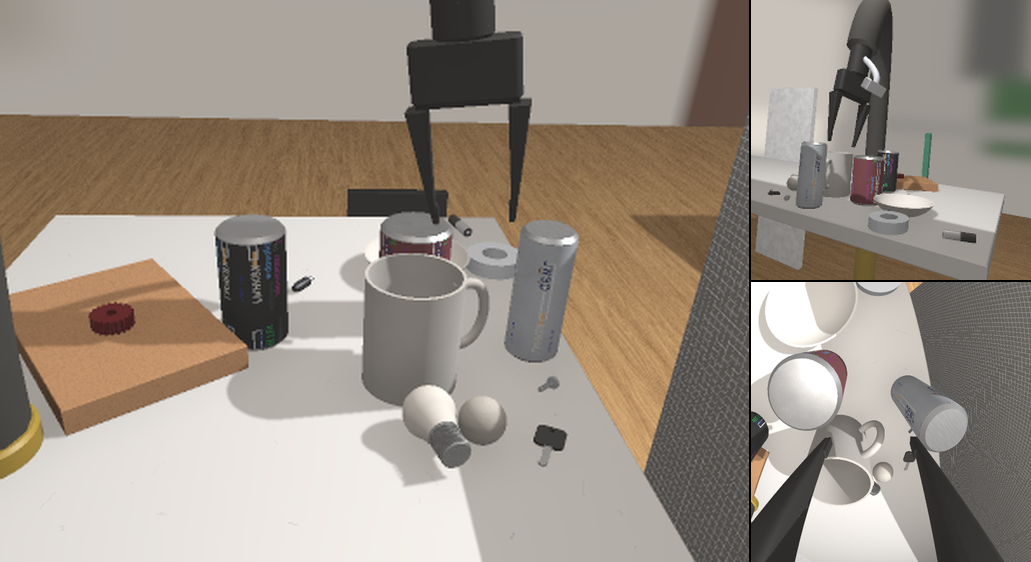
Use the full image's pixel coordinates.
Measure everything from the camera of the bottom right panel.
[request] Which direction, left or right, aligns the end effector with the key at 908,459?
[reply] Going by the photo, right.
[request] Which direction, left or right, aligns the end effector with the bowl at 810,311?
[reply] Going by the photo, left.
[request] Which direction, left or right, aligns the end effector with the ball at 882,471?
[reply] Going by the photo, right.
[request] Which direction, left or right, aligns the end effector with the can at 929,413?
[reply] Going by the photo, right.
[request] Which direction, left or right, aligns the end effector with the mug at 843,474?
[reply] Going by the photo, left.
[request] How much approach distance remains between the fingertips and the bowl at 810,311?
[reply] 0.118 meters along the approach axis.
